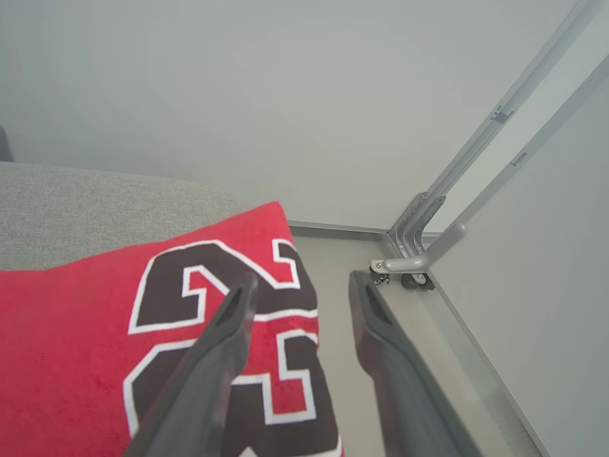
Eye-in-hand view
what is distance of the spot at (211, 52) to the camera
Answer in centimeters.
Close to 50.6 cm.
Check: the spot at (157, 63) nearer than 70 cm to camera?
Yes
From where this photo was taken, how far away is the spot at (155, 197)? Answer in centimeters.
33.4 cm from the camera.
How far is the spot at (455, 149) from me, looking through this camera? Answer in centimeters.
Roughly 76.6 cm.
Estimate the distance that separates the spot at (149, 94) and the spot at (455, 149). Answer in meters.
It's about 0.661 m.
